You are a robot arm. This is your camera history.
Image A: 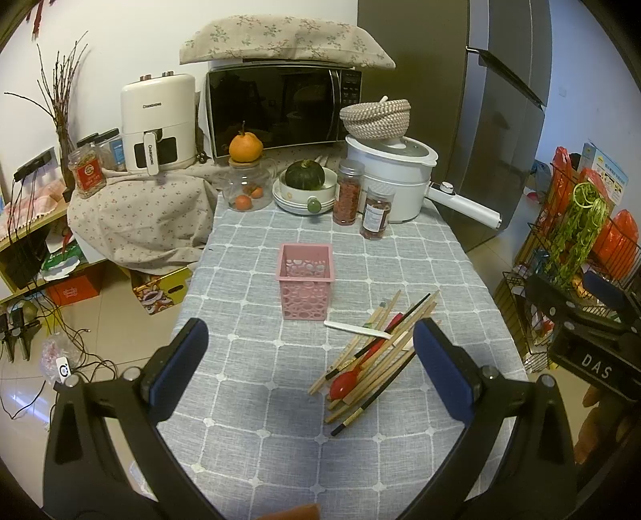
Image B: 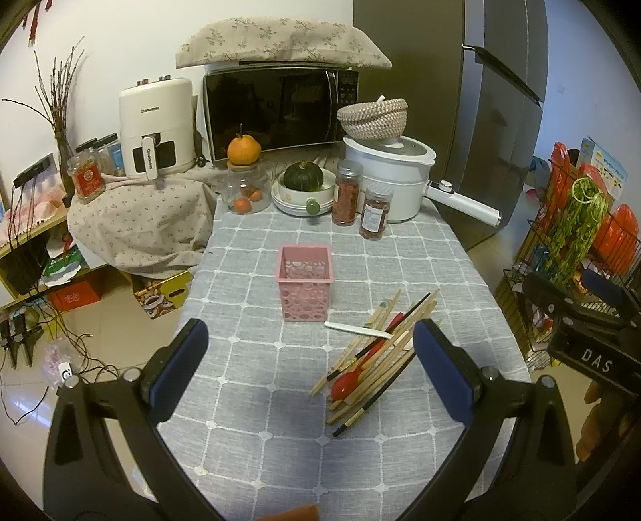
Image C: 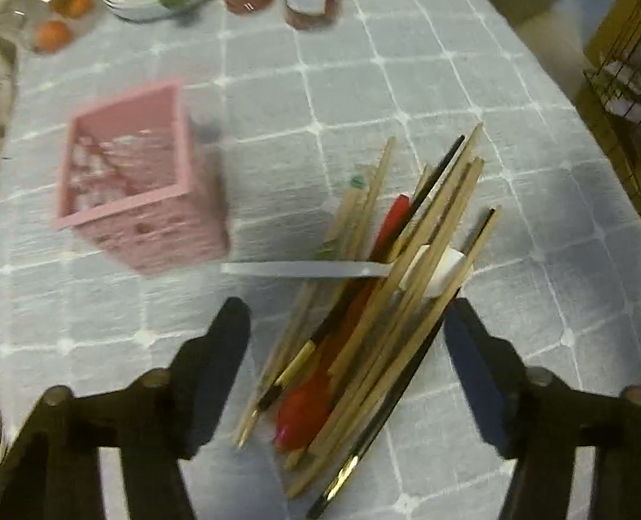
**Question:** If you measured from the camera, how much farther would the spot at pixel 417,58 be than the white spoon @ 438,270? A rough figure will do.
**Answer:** 7cm

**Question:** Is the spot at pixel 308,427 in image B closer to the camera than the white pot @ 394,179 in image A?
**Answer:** yes

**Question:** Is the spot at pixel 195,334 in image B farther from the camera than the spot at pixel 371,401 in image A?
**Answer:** no

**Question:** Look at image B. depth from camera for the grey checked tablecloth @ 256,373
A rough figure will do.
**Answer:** 31cm

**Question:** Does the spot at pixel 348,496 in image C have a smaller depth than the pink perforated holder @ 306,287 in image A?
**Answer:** yes

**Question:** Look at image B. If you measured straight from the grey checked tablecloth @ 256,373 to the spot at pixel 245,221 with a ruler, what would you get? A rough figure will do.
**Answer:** 37cm

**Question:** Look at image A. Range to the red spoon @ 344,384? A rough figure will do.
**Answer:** 28cm

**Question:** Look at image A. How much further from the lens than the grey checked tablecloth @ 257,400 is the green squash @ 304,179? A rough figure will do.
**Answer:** 29cm

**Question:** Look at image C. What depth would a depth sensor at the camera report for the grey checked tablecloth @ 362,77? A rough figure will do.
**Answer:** 29cm

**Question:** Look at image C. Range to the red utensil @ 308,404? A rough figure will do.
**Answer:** 20cm

